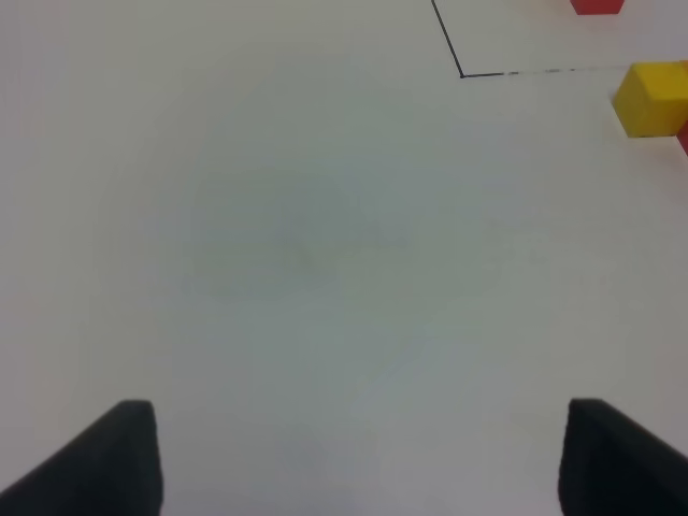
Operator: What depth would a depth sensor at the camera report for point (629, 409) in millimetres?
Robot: 366 mm
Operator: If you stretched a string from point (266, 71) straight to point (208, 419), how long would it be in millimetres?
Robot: 283 mm
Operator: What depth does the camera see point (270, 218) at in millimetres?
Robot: 426 mm
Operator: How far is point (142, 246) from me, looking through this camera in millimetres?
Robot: 406 mm
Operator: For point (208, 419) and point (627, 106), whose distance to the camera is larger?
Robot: point (627, 106)
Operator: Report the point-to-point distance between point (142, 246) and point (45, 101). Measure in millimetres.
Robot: 152 mm
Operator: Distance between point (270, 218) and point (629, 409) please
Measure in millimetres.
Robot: 243 mm
